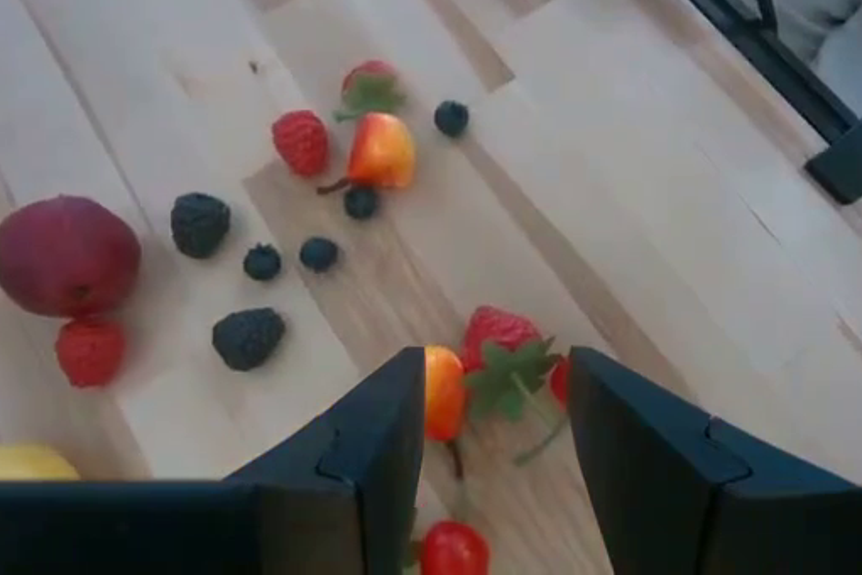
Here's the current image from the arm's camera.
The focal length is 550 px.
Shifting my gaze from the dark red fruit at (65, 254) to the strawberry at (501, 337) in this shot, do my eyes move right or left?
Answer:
Right
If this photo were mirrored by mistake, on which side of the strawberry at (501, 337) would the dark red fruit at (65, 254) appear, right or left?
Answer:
Right
